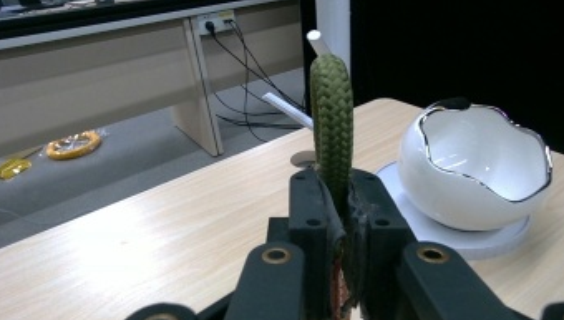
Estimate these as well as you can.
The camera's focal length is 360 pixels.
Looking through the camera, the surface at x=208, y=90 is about 1.72 m away.
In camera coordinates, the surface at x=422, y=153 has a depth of 0.31 m.
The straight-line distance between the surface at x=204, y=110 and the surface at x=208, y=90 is 0.10 m.
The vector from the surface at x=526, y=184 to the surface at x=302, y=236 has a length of 0.33 m.
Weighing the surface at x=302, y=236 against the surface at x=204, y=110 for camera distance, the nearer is the surface at x=302, y=236.
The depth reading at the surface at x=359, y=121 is 0.60 m.
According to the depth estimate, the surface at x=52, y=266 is 0.38 m from the camera.
